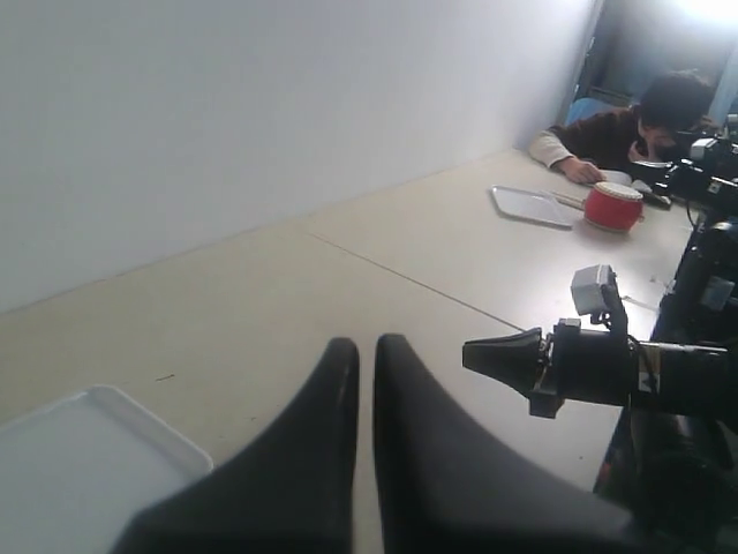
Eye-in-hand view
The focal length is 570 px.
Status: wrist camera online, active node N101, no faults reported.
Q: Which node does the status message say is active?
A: The active node is N101.
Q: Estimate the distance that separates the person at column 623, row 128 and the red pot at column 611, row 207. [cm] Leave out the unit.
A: 52.1
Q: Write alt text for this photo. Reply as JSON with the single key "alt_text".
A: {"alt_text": "A robot's wrist view of a long pale table against a white wall, with dark gripper fingers in front and a person leaning on the far end."}
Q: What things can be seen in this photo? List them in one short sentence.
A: There are two pale trays, a red drum-like object, a long pale table, a white wall, a person, and dark robot arms and grippers.
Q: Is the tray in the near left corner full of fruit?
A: No, it looks empty.
